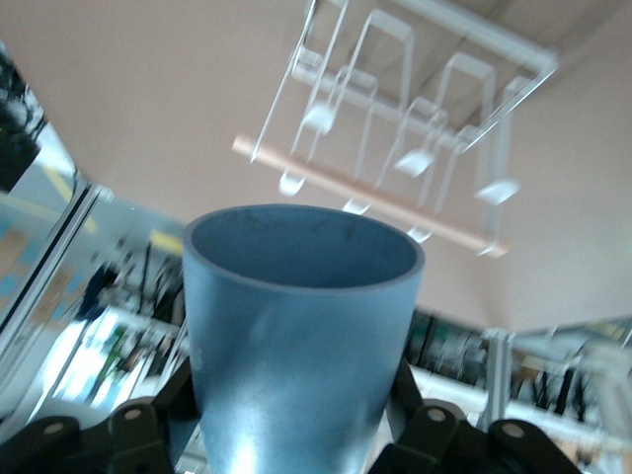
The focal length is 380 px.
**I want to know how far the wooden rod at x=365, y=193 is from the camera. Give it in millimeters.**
319 mm

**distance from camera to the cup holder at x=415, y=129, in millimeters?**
478 mm

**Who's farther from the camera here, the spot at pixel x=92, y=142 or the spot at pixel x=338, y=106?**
The spot at pixel x=92, y=142

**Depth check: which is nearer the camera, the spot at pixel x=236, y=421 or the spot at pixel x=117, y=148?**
The spot at pixel x=236, y=421

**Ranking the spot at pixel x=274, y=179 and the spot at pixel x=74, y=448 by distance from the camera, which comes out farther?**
The spot at pixel x=274, y=179

